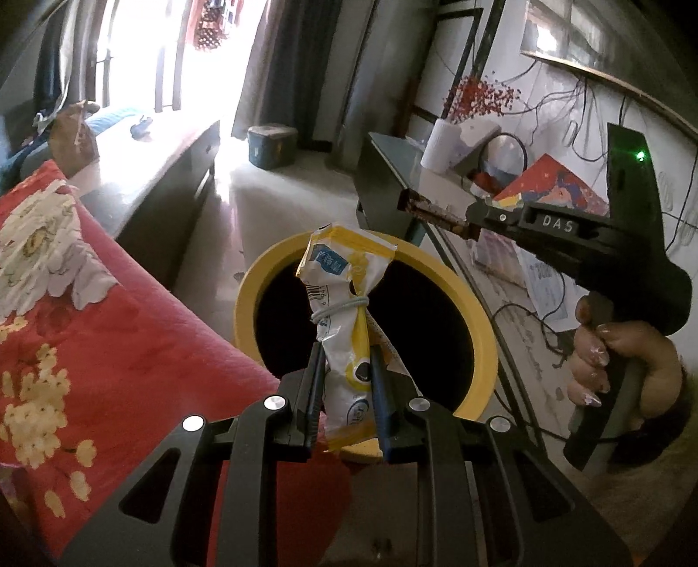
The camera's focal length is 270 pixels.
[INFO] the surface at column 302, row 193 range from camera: 54.5 inches
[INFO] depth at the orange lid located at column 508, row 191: orange lid not visible
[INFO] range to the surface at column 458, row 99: 29.1 inches
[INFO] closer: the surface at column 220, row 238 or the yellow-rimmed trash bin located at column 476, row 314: the yellow-rimmed trash bin located at column 476, row 314
